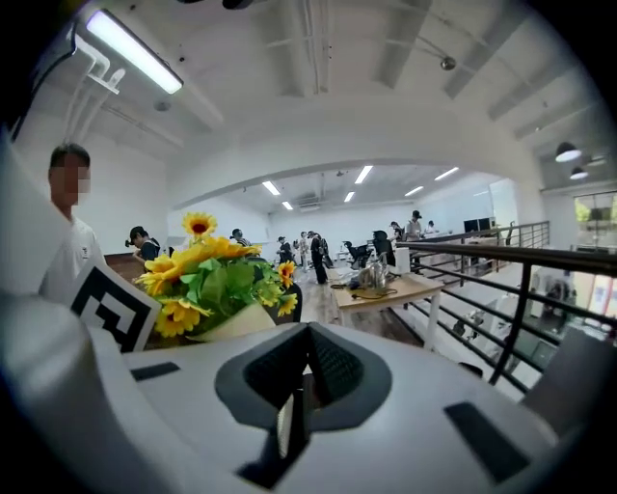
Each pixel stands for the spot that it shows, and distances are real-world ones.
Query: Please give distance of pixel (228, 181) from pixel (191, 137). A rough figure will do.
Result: That's roughly 138 centimeters.
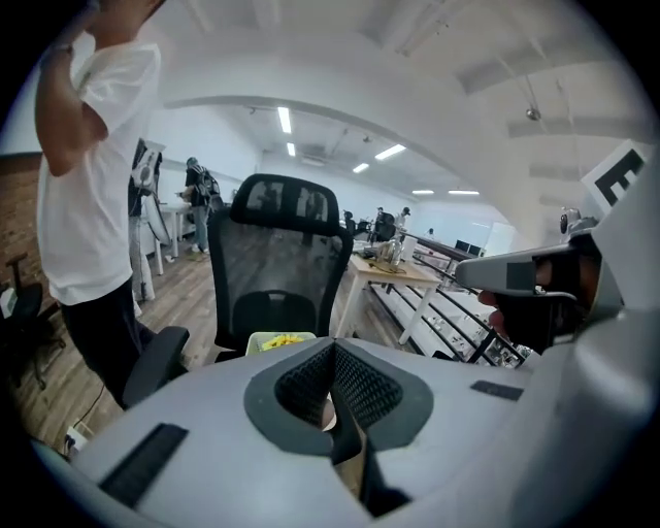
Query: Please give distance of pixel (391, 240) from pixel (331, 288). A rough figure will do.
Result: That's roughly 71 centimeters.
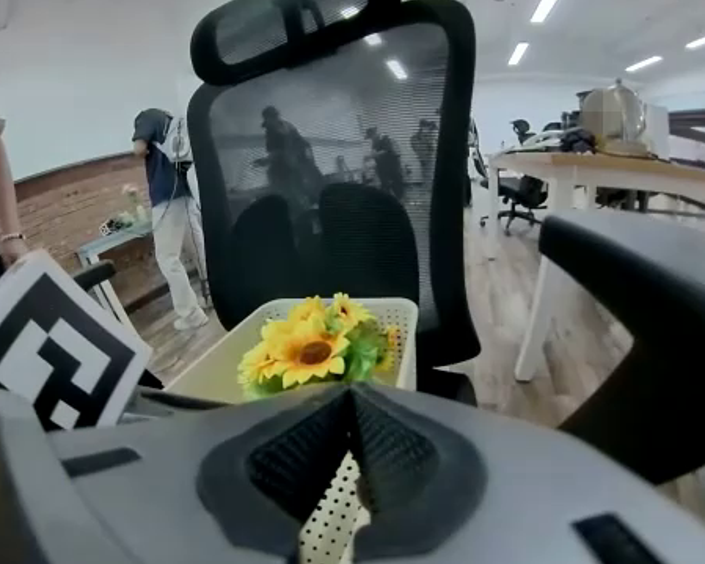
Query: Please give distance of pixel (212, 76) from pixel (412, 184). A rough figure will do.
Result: That's roughly 41 centimeters.
